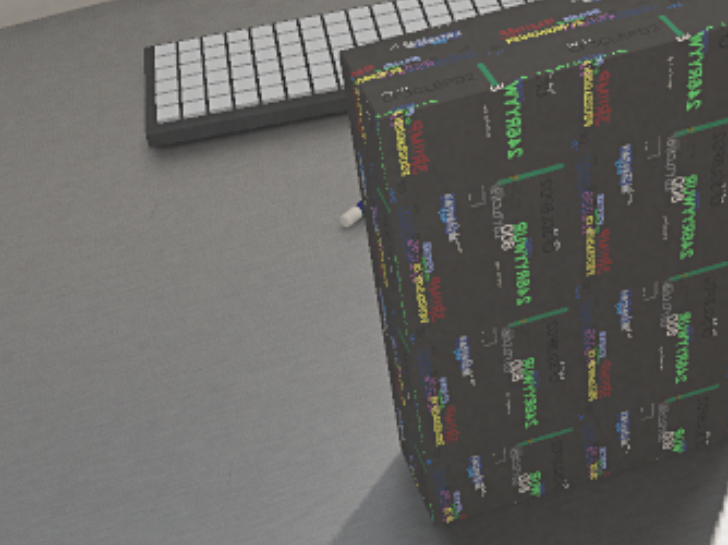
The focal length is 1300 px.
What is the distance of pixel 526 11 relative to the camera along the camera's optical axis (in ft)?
1.732

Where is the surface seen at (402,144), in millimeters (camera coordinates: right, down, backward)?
(14, -48, -490)

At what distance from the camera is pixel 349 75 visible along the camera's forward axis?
0.513m

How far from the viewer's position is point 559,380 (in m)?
0.587

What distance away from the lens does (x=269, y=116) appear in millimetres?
925

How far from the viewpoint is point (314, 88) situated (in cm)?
93.1

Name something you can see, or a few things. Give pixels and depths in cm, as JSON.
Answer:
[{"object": "box", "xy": [567, 227], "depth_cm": 53.6}]

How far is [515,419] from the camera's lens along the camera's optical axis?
0.594m

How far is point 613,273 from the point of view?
0.558m

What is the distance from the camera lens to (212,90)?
94.8 centimetres

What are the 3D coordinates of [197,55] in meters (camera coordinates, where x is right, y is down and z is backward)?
(-0.126, -0.164, -0.992)
